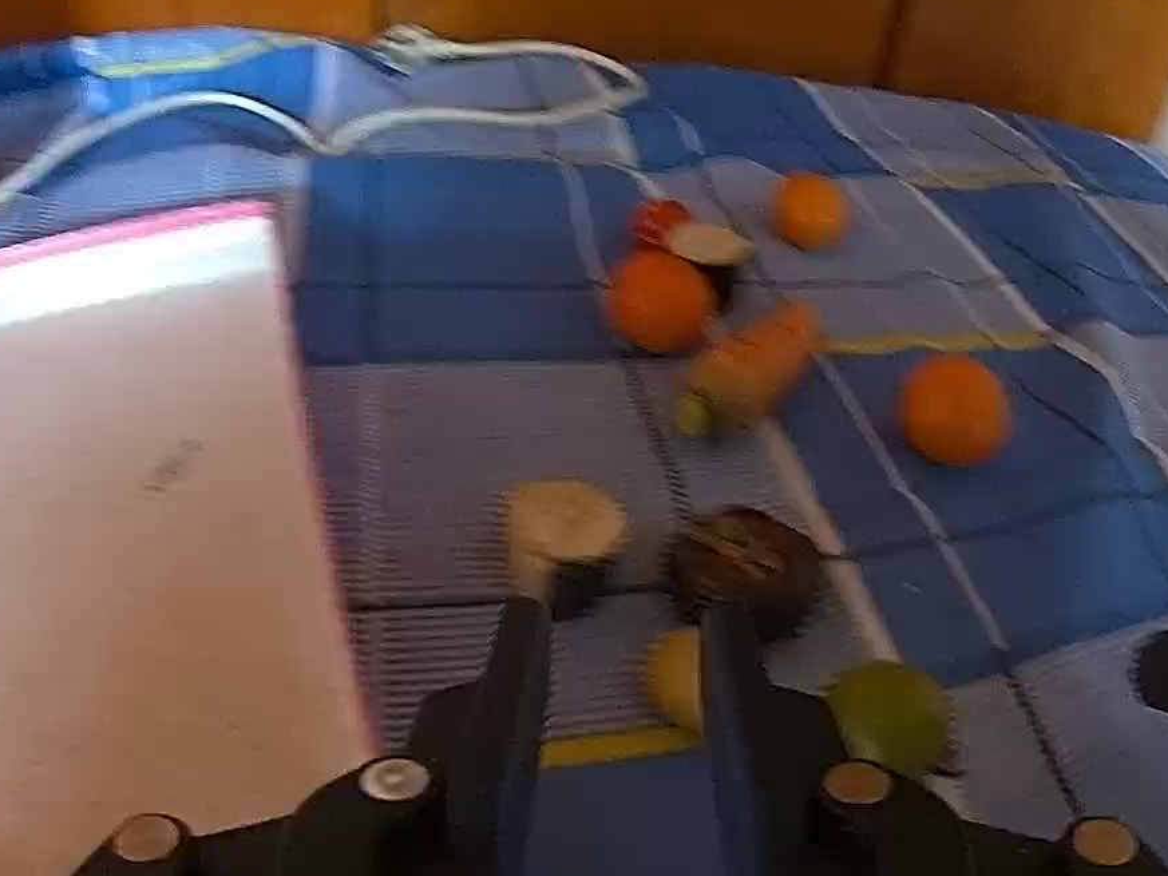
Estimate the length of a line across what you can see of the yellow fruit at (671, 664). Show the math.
Actual span: about 2.3 cm
Edge pixels: (671, 630), (673, 727)
Span in the image = sqrt((673 - 671)^2 + (727 - 630)^2) = 97 px
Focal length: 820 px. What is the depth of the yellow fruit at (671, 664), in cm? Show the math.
Distance = focal length * actual span / span in the image = 820 * 2.3 / 97 = 19.4 cm
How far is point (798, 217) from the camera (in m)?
0.373
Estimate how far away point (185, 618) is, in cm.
18.6
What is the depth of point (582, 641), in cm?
20.5
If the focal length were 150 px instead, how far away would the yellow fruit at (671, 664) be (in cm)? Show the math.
Distance = focal length * actual span / span in the image = 150 * 2.3 / 97 = 3.6 cm
